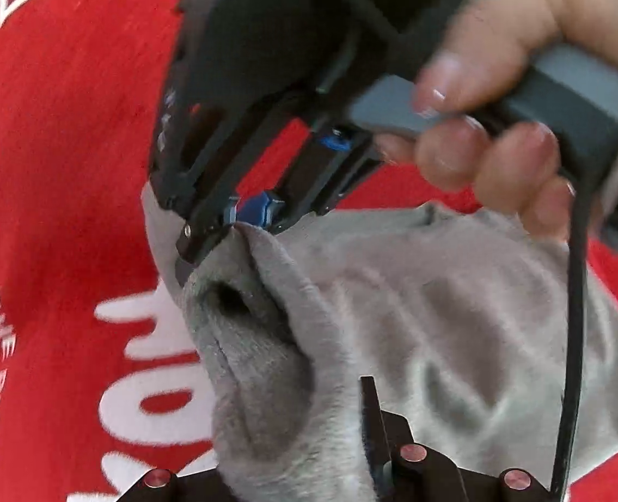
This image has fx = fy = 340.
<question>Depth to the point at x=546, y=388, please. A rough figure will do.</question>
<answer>around 7 inches</answer>
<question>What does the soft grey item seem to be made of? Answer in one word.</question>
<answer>Fabric</answer>
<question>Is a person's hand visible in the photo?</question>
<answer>Yes, a hand is visible.</answer>
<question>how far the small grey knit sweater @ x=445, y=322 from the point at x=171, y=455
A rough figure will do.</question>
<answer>around 9 inches</answer>
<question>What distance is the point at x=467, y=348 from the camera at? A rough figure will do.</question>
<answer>around 9 inches</answer>
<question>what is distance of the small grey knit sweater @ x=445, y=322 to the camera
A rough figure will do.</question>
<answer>around 9 inches</answer>
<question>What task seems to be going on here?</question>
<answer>Handling a piece of cloth</answer>
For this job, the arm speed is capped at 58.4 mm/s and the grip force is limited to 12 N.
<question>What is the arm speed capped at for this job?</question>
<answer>58.4 mm/s</answer>
